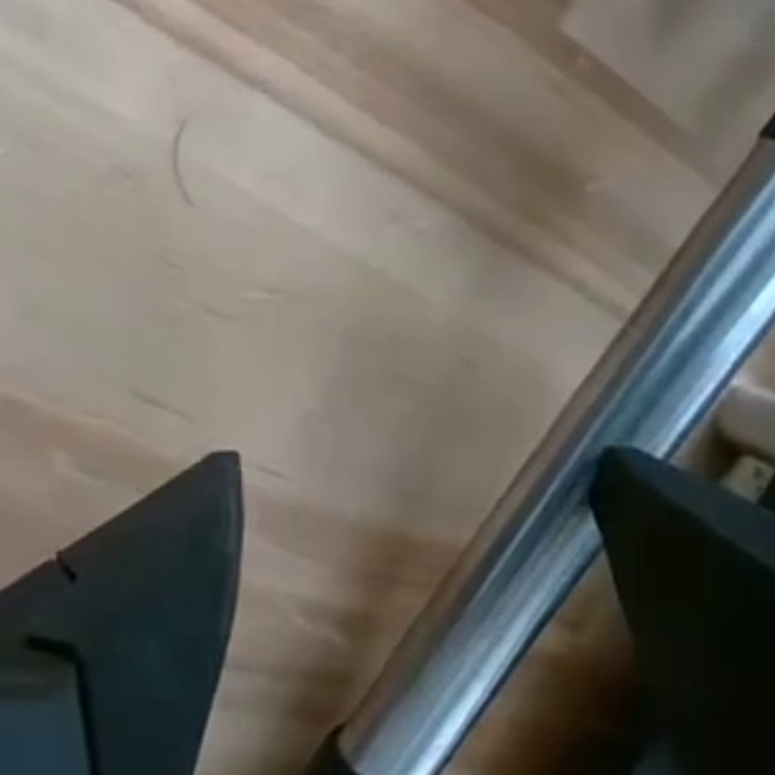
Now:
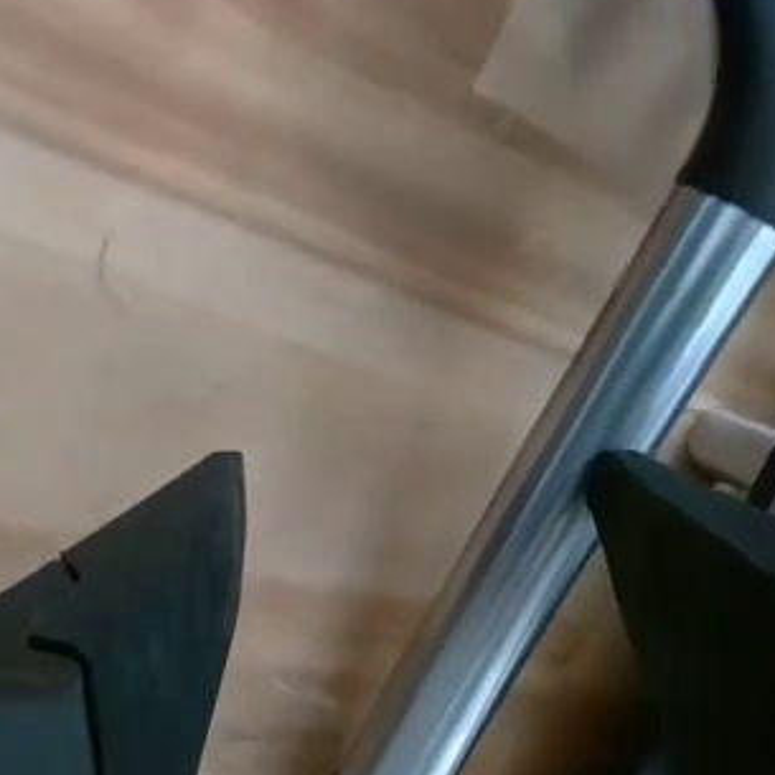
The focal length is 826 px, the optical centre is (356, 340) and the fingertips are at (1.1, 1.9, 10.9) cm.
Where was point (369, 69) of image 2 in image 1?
out of view
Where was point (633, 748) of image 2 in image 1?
[635, 728]
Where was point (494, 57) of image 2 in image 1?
out of view
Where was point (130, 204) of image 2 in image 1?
[212, 88]
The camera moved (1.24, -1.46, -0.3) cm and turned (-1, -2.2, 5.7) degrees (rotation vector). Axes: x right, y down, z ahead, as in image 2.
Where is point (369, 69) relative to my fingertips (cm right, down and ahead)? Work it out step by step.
Match in image 1: out of view, so can't triangulate
Depth by eye ≈ 11.8 cm
Right of the camera = (x - centre x) × depth / focal length = (369 - 356) × 11.8 / 826 = 0.2 cm
Down from the camera = (y - centre y) × depth / focal length = (69 - 340) × 11.8 / 826 = -3.9 cm
Offset = (right, down, depth) - fingertips = (0.2, -3.9, 11.8) - (1.1, 1.9, 10.9) = (-0.9, -5.8, 0.9) cm
Between the fingers? no
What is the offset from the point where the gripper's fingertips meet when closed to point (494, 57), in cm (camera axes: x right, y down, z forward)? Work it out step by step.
Match in image 1: out of view, so can't triangulate
Depth by eye ≈ 12.5 cm
Right of the camera = (x - centre x) × depth / focal length = (494 - 356) × 12.5 / 826 = 2.1 cm
Down from the camera = (y - centre y) × depth / focal length = (57 - 340) × 12.5 / 826 = -4.3 cm
Offset = (right, down, depth) - fingertips = (2.1, -4.3, 12.5) - (1.1, 1.9, 10.9) = (1.0, -6.2, 1.6) cm
Between the fingers? no
